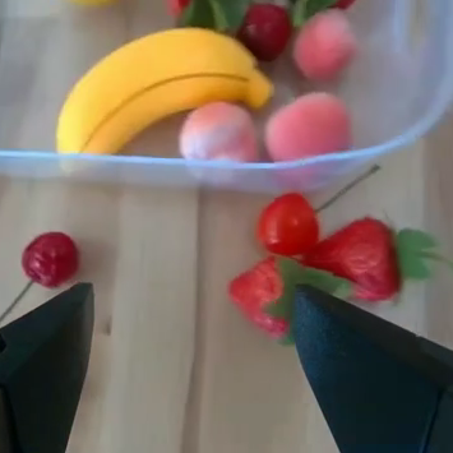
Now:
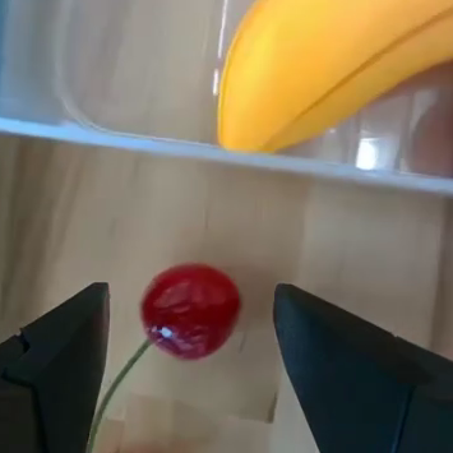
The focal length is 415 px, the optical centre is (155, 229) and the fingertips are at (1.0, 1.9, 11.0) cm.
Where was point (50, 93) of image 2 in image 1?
out of view
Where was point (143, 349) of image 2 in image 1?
[29, 285]
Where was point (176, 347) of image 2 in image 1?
[41, 279]
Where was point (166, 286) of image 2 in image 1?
[35, 245]
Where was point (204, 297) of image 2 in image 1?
[55, 249]
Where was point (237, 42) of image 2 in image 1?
[64, 106]
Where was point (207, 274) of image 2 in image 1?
[57, 237]
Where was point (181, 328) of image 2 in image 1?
[42, 267]
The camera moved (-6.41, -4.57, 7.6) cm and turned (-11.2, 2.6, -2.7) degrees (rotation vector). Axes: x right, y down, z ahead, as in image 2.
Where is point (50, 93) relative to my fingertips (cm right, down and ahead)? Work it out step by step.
Match in image 1: out of view, so can't triangulate
Estimated depth ≈ 12.0 cm
Right of the camera = (x - centre x) * depth / focal length = (50 - 155) * 12.0 / 415 = -3.0 cm
Down from the camera = (y - centre y) * depth / focal length = (93 - 229) * 12.0 / 415 = -3.9 cm
From the fingertips = (right, down, depth) - fingertips = (-3.0, -3.9, 12.0) - (1.0, 1.9, 11.0) = (-4.0, -5.8, 1.0) cm
If I closed now, would that point be between the fingertips? no
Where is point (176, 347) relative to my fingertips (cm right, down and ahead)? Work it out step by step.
Match in image 1: (41, 279)
Lens distortion: small
Corrected for the turn = (41, 279) rotated by (11.2, -2.6, 2.7) degrees = (20, 192)
Disparity in x = 20 - 176 = -156 px
Pixels from centre = 20 - 155 = -135 px
Depth = (focal length * move right - pixels from centre * move ahead) / disparity = (415 * (-6.41) - (-135) * 7.6) / (-156) = (-2660.15 - (-1026)) / (-156) = -1634.15 / (-156) = 10.5 cm
Right of the camera = (x - centre x) * depth / focal length = (176 - 155) * 10.5 / 415 = 0.5 cm
Down from the camera = (y - centre y) * depth / focal length = (347 - 229) * 10.5 / 415 = 3.0 cm
From the fingertips = (right, down, depth) - fingertips = (0.5, 3.0, 10.5) - (1.0, 1.9, 11.0) = (-0.5, 1.1, -0.5) cm
If I closed now, would that point be between the fingertips? yes
